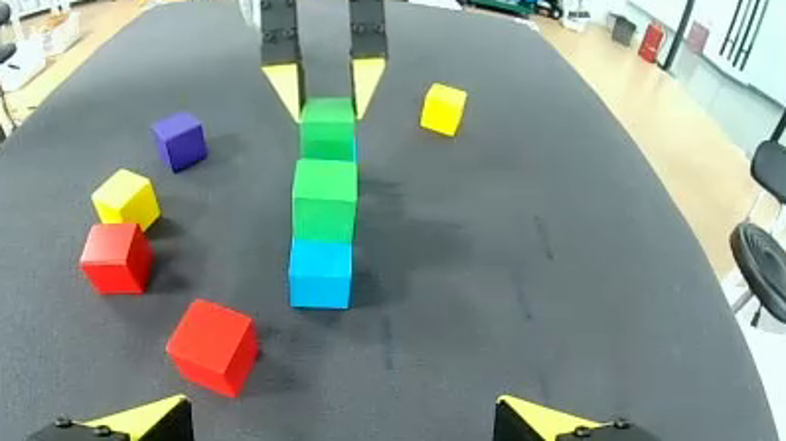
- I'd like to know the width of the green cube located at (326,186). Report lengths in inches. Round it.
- 1 in
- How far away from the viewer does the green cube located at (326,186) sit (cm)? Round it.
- 19 cm
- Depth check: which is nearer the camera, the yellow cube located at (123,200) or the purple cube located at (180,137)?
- The yellow cube
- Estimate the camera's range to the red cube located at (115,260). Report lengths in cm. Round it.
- 19 cm
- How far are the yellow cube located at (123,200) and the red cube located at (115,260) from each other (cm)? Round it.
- 5 cm
